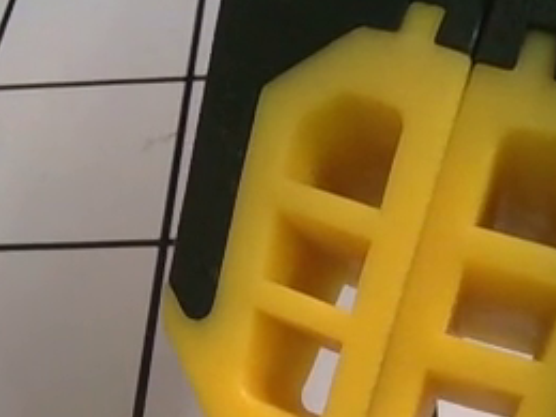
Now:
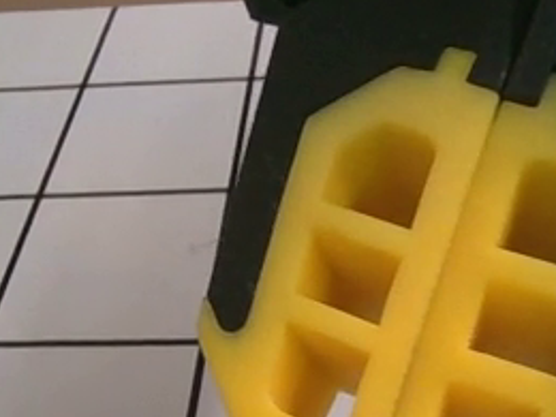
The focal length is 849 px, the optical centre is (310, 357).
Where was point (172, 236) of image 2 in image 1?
[125, 130]
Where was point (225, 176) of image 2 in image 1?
[181, 66]
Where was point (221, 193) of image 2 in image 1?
[178, 86]
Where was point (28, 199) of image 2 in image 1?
out of view
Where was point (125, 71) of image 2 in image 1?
out of view
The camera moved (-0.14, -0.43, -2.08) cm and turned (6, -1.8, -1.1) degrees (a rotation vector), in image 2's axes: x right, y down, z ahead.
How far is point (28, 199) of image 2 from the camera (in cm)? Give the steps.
Match in image 1: out of view, so can't triangulate
Depth: about 43.3 cm
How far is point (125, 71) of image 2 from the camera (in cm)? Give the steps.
Match in image 1: out of view, so can't triangulate
Depth: about 50.4 cm
